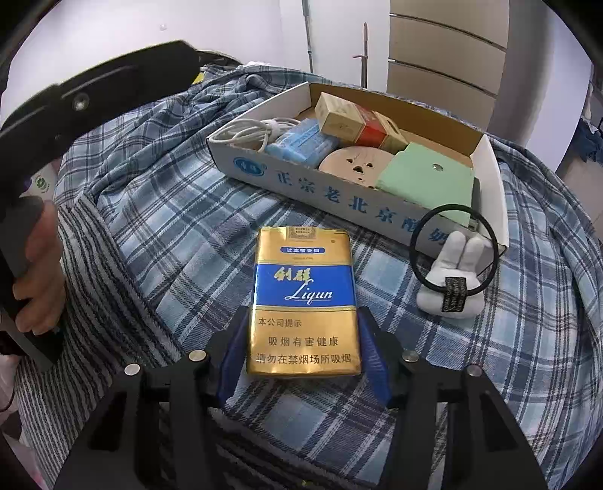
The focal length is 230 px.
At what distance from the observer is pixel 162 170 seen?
207mm

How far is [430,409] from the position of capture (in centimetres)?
4.8

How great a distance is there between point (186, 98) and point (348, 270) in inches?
16.88

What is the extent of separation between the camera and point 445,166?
16.0 cm

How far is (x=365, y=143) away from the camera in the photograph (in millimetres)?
190

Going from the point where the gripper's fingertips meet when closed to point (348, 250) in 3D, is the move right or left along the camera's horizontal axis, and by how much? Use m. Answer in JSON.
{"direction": "right", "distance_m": 0.026}

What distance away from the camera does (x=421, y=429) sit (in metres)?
0.042

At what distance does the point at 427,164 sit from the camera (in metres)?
0.159

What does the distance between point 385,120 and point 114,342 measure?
0.971 feet

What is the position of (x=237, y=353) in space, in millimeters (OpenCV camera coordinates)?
(-26, 42, 87)

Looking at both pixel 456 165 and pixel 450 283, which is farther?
pixel 456 165

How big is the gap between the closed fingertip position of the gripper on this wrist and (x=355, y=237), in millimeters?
66

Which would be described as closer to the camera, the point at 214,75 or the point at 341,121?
the point at 341,121

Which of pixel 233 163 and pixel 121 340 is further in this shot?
pixel 233 163

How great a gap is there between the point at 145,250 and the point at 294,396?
16.0 cm

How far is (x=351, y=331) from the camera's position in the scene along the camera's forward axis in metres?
0.104

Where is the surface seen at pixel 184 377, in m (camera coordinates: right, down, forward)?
(-0.039, 0.042, 0.062)

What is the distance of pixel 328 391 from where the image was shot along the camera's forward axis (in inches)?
4.11

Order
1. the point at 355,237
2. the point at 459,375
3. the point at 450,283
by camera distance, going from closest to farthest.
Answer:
the point at 459,375
the point at 450,283
the point at 355,237

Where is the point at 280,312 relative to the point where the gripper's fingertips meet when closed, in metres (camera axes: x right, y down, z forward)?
(-0.011, -0.007, -0.021)

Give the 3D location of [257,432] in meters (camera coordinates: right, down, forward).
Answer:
(-0.022, 0.094, 0.092)

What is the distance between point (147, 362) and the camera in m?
0.102

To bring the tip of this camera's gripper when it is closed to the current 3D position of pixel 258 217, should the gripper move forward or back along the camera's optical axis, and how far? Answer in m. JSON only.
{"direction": "forward", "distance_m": 0.040}

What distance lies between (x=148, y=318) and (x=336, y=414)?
12.3cm

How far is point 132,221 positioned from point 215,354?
18.5 cm

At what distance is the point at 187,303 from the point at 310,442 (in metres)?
0.110

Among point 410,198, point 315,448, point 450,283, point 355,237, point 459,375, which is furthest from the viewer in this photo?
point 355,237
